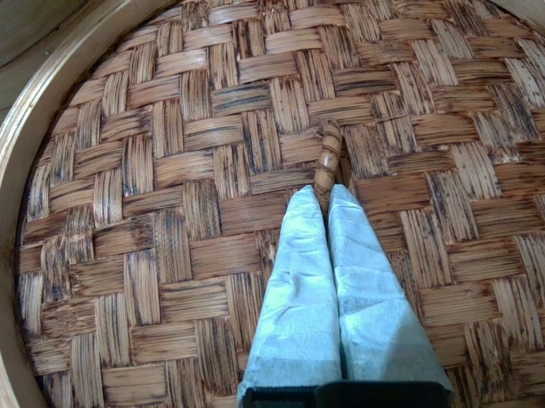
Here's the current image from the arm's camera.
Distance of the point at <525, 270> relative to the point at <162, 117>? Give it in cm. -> 15.1 centimeters
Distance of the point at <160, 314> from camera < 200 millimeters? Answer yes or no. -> yes
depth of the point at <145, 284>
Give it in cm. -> 14.0 centimeters
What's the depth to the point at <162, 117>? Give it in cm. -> 15.9 centimeters
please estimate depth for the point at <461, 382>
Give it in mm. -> 112 millimeters
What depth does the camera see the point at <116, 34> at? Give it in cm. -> 18.2 centimeters
